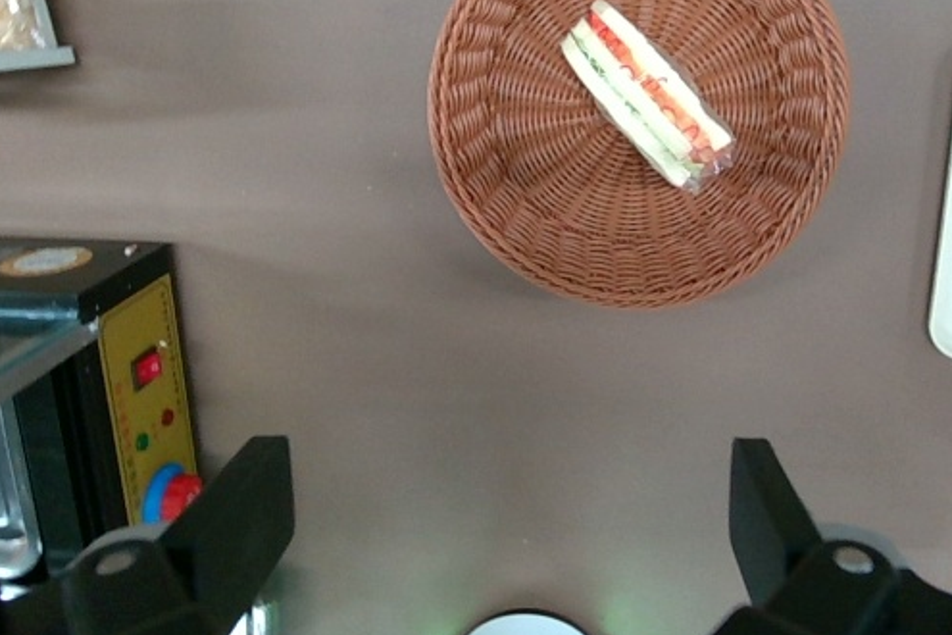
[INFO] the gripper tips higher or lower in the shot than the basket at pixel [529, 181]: lower
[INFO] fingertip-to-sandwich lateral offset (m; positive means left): -0.062
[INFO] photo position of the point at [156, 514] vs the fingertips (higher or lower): lower
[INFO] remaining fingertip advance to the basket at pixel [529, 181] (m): 0.425
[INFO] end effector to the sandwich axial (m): 0.329
